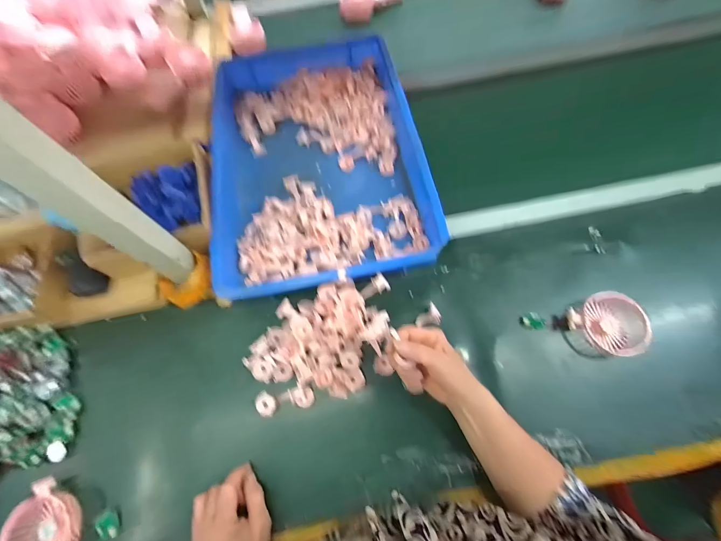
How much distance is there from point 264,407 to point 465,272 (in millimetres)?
390

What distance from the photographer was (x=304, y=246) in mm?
551

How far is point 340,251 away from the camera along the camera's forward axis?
547mm

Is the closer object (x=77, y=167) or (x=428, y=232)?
(x=77, y=167)

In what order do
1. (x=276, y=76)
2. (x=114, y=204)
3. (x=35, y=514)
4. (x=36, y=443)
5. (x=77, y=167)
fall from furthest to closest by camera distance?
(x=276, y=76)
(x=36, y=443)
(x=35, y=514)
(x=114, y=204)
(x=77, y=167)

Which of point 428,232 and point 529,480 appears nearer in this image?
point 529,480

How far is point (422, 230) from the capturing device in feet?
1.83

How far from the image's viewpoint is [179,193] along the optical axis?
0.56m

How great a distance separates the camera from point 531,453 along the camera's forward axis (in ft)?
1.29

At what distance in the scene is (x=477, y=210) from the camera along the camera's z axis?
0.61 meters

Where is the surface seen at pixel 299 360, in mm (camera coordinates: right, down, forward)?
(-91, 134, 471)

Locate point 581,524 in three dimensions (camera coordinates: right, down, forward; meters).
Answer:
(0.226, 0.260, 0.325)

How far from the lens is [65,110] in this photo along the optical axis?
0.65m

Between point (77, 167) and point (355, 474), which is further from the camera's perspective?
point (355, 474)

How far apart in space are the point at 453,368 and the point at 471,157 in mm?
395

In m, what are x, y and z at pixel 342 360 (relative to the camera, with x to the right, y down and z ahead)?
(-0.027, 0.133, 0.471)

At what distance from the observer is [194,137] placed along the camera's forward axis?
2.294 ft

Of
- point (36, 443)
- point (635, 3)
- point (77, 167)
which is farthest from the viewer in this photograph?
point (635, 3)

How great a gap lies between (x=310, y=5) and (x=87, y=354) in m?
1.07

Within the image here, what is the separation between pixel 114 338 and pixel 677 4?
1.51 metres

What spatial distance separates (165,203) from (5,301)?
29.0 centimetres

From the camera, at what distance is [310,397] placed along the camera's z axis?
0.48 metres

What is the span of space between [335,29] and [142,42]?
0.53 metres
